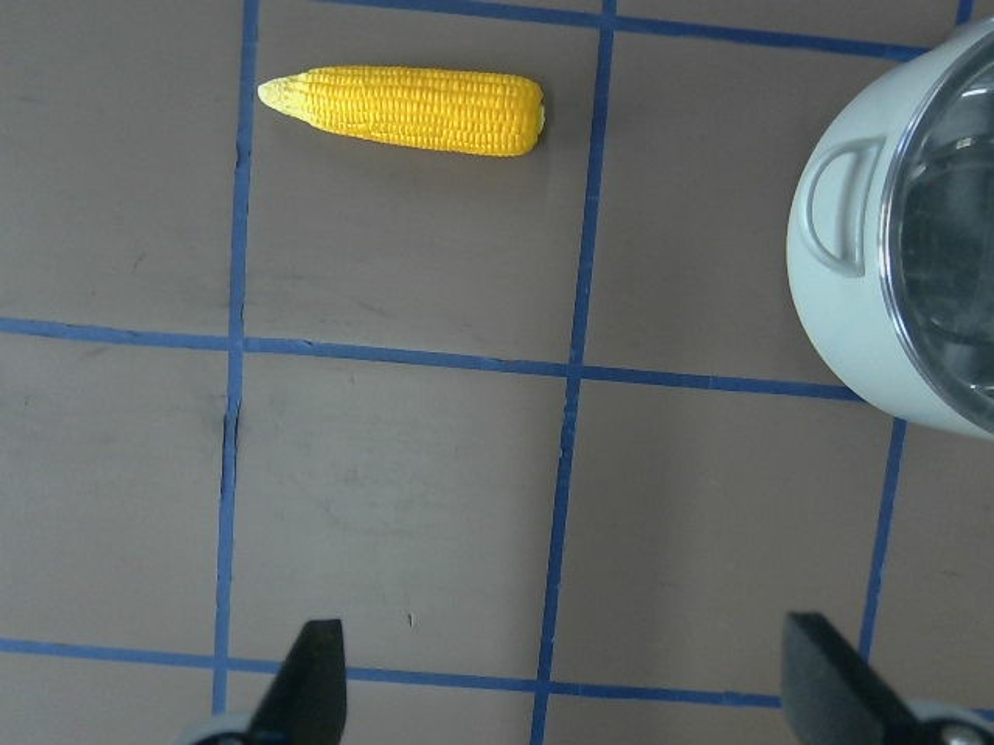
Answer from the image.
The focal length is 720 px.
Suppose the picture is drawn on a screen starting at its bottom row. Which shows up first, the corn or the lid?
The lid.
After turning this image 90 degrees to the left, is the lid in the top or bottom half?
Top.
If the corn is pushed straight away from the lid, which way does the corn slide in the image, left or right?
Left.
